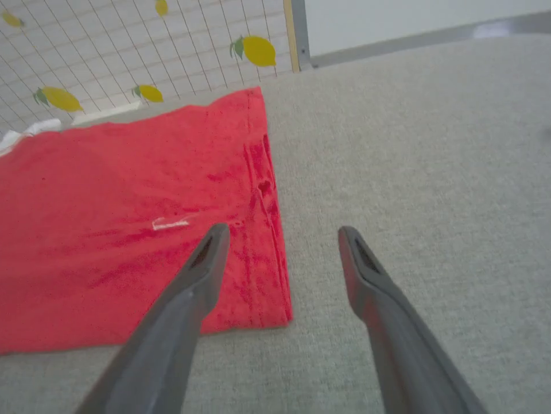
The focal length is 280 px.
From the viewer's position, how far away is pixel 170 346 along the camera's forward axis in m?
0.06

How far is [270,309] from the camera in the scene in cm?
14.8

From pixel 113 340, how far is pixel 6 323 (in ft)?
0.27

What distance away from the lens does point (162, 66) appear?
770mm

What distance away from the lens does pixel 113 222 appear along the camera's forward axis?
0.21m

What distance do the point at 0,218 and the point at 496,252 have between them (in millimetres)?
373

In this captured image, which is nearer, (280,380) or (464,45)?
(280,380)

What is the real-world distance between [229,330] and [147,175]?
15.5 cm

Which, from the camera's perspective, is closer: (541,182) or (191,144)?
(541,182)

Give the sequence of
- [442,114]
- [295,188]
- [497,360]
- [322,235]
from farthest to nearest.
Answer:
[442,114]
[295,188]
[322,235]
[497,360]

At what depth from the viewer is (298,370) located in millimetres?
135

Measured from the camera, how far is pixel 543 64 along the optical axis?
0.871ft

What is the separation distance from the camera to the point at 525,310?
0.14m

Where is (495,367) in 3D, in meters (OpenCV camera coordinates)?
(0.099, 0.072, 0.124)

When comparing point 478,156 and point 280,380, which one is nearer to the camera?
point 280,380

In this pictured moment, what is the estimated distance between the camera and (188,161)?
0.24m

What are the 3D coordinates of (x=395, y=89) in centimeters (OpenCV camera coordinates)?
(11.5, -11.2, 27.0)

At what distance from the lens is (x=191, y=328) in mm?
73

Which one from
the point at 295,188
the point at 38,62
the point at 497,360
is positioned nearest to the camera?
the point at 497,360

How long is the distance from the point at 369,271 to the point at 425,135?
177 millimetres

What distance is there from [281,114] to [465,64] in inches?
7.77

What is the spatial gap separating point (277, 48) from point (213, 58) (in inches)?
6.98

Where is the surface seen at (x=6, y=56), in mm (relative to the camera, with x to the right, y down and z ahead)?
(-704, -395, 702)
